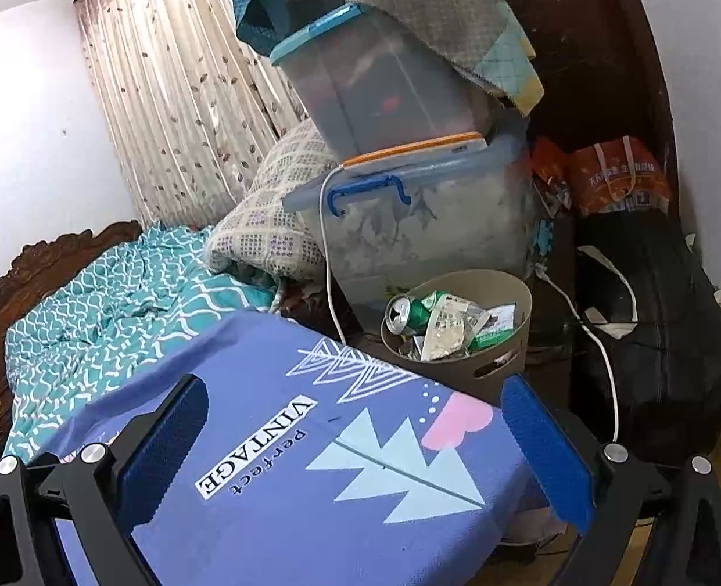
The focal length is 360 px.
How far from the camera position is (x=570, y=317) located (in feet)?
2.123

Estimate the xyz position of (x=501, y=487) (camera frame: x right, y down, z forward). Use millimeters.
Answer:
(105, 144, 222)

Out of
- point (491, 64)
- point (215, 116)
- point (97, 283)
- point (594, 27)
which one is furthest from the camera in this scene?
point (97, 283)

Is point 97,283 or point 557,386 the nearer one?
point 557,386

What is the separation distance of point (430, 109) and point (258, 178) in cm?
62.2

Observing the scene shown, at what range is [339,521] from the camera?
24.5 centimetres

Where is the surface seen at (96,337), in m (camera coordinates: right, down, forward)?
(-1.090, 0.193, 1.181)

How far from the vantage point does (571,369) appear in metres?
0.585

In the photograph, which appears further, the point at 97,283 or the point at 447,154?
the point at 97,283

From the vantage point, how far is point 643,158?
81.6 centimetres

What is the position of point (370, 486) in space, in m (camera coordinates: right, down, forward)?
(0.009, 0.161, 0.268)

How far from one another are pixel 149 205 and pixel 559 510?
2673mm

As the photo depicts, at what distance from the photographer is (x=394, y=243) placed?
63.6cm

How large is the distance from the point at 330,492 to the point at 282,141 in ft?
3.468

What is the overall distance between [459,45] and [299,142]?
634 mm

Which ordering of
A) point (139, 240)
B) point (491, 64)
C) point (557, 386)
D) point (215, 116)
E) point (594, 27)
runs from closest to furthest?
point (491, 64) < point (557, 386) < point (594, 27) < point (215, 116) < point (139, 240)

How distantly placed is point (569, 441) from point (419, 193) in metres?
0.519

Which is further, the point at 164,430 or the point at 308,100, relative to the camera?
the point at 308,100

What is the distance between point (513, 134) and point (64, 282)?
2.409 m

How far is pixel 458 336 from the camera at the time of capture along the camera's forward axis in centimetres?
42.4

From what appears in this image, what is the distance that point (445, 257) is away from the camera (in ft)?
1.997

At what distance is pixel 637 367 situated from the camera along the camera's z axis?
48.5 cm

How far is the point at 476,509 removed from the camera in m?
0.215
